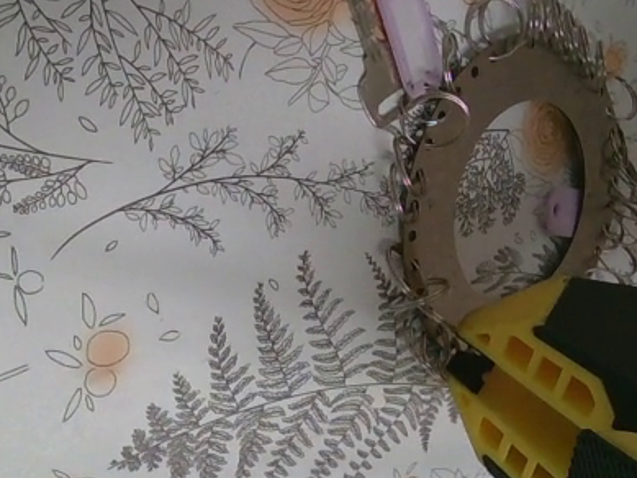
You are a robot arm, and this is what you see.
| camera-to-point at 434,262 distance | 256 mm. |
| the point at 81,190 depth estimate | 164 mm. |
| range the point at 81,190 to the point at 627,89 | 271 mm. |
| proximity winner the point at 166,477 vs the point at 627,89 | The point at 166,477. |
| nearest pick (the point at 63,341, the point at 560,447) | The point at 63,341. |
